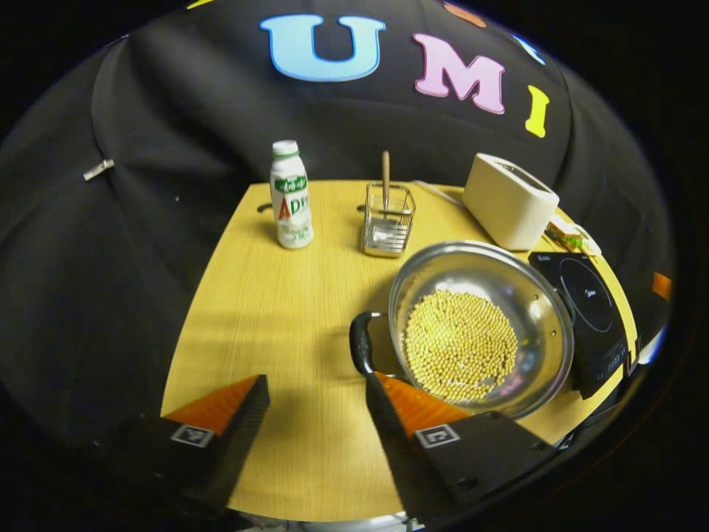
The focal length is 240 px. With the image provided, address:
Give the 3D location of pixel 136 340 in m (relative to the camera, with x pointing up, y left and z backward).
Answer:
(-0.246, 0.612, -0.424)

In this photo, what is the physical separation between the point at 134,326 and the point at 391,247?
2.352ft

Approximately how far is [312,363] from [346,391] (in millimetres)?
55

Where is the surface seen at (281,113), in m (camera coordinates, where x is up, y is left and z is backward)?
(0.461, 0.171, -0.480)

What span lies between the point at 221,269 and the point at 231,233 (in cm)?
11.0

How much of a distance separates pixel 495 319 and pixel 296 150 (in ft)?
1.308

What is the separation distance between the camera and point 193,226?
620 mm

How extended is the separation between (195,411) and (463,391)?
26.8 cm

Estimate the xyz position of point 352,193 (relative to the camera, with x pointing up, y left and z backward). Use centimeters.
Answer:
(20.4, 0.0, -56.6)

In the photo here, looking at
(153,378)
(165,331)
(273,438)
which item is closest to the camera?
(273,438)

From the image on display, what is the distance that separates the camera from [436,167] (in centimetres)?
69.1

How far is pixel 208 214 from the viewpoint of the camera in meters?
0.625

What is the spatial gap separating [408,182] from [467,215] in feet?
0.690

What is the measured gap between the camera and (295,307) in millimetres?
309

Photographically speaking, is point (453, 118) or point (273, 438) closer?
point (273, 438)

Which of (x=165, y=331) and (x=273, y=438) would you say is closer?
(x=273, y=438)

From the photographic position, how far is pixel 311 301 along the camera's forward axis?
32.0cm

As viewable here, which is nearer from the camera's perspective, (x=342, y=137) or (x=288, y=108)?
(x=288, y=108)

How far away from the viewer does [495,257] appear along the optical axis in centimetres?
31.6

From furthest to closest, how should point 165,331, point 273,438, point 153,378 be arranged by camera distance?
point 165,331
point 153,378
point 273,438

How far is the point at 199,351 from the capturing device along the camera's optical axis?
235 millimetres

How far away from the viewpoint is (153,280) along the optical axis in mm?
529

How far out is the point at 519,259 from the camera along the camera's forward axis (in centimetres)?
29.8
